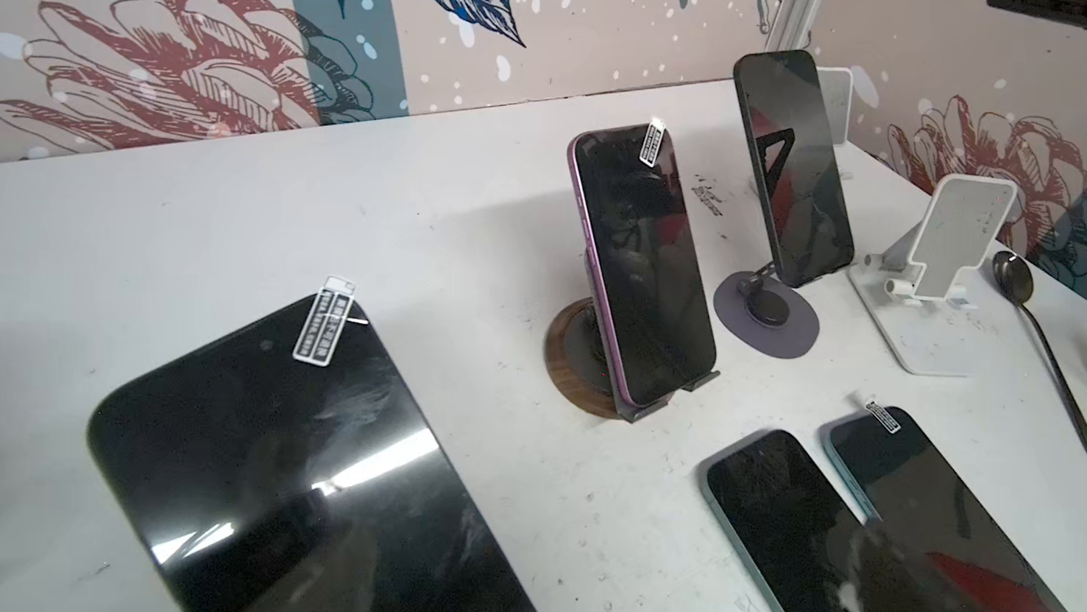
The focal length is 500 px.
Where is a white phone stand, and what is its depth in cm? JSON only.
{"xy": [913, 281], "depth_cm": 39.0}
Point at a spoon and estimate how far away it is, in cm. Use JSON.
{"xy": [1011, 269], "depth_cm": 47.4}
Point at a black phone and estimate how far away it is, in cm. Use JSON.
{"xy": [776, 79], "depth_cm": 33.5}
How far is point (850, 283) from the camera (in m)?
0.45
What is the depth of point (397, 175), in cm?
44.0
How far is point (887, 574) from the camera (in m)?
0.08
